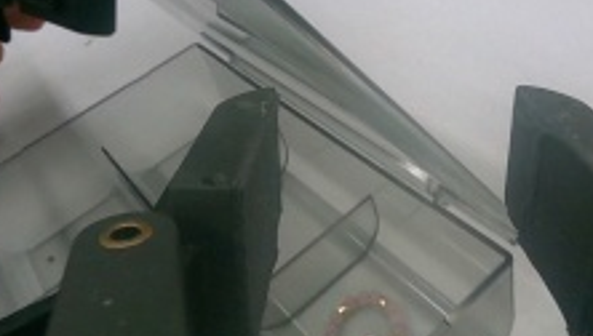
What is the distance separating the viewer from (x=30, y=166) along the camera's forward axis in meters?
0.25

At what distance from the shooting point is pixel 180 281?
6.6cm

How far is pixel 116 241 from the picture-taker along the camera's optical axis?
7.3cm

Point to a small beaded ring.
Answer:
(364, 332)

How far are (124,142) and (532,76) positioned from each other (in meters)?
0.19

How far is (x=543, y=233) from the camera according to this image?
8.5cm

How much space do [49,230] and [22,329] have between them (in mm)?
213

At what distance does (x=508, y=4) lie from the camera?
298mm

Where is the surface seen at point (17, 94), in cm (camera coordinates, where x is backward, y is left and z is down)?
(-37.0, 16.9, -4.5)

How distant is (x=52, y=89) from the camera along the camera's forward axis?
1.195 ft

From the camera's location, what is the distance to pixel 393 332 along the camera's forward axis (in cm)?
19.1

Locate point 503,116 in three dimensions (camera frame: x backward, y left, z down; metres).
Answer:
(-0.243, -0.090, -0.022)

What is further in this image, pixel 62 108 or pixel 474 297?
pixel 62 108

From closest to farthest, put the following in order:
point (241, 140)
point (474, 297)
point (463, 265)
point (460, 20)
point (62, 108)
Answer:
point (241, 140) < point (474, 297) < point (463, 265) < point (460, 20) < point (62, 108)

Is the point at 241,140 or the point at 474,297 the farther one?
the point at 474,297

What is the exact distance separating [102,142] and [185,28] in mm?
136

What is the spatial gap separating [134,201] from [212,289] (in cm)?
20.1

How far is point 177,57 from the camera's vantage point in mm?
260
